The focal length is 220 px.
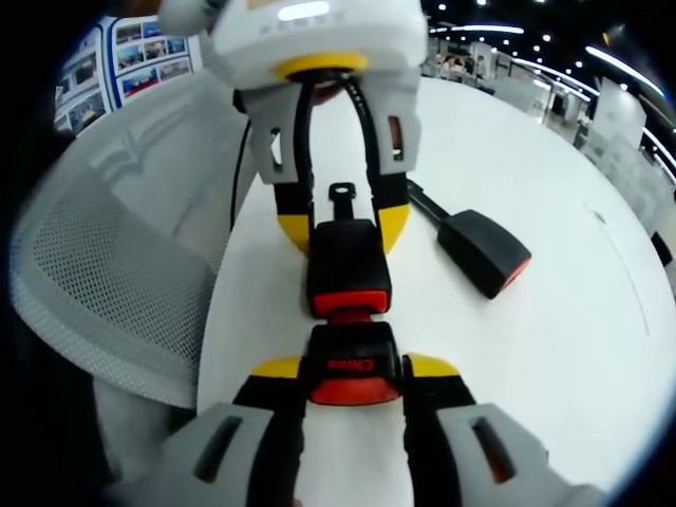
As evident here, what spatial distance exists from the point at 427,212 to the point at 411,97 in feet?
0.430

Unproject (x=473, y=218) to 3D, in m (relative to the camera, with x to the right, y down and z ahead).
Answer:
(0.109, -0.034, 0.165)

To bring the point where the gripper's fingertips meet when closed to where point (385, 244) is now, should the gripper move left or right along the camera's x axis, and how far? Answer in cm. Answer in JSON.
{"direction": "right", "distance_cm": 2.3}

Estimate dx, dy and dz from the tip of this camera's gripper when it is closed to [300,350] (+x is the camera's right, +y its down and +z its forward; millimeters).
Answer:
(-33, -2, 10)

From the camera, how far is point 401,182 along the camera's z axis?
0.125m

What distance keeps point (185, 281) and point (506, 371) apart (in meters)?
0.275

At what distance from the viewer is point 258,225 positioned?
0.210 metres

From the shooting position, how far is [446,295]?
0.153 meters

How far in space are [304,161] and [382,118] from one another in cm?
5.0

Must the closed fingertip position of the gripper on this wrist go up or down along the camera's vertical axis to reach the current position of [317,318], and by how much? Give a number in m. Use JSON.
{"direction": "up", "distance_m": 0.020}

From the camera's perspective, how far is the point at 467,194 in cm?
22.7

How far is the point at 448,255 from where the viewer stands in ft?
0.574

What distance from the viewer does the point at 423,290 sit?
157mm

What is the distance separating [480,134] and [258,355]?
54.1 centimetres

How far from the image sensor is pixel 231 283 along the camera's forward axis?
169 mm

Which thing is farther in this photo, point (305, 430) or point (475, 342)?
point (475, 342)

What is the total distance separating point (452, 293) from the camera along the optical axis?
0.154 metres

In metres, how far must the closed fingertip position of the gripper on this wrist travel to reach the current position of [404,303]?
0.054

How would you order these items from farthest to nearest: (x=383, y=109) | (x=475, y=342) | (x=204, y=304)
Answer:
(x=204, y=304)
(x=475, y=342)
(x=383, y=109)

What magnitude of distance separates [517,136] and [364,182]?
52.7cm

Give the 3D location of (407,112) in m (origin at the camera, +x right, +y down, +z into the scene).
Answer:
(0.033, -0.077, 0.097)

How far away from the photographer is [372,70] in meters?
0.078

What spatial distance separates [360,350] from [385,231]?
0.077 metres

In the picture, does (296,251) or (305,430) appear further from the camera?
(296,251)

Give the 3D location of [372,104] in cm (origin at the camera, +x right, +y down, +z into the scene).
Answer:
(1.4, -7.9, 9.4)

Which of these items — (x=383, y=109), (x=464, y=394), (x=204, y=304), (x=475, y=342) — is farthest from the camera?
(x=204, y=304)
